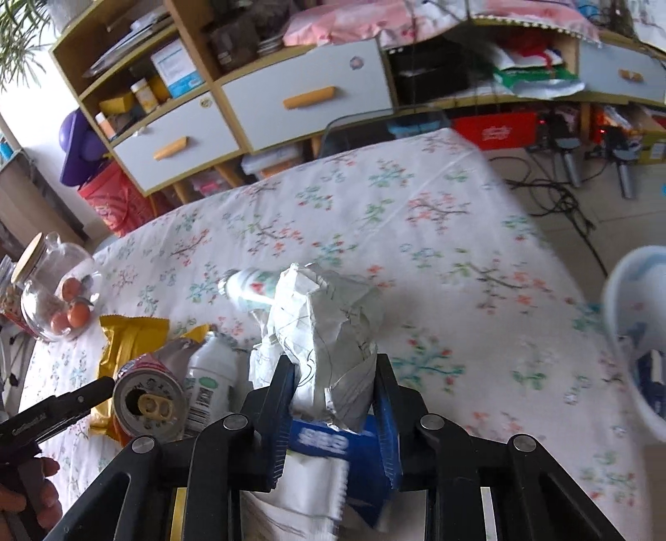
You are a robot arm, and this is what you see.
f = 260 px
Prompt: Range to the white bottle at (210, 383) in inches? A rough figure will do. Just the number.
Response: 6

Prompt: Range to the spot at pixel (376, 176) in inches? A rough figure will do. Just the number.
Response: 12

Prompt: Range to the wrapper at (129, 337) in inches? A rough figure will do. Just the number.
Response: 8

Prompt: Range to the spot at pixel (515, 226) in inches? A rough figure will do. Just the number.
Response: 8

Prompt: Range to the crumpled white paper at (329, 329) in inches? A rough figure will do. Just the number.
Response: 4

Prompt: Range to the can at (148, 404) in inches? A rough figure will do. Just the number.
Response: 5

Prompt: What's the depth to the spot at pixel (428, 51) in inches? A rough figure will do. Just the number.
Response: 18

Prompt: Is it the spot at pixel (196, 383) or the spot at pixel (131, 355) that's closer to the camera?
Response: spot at pixel (196, 383)

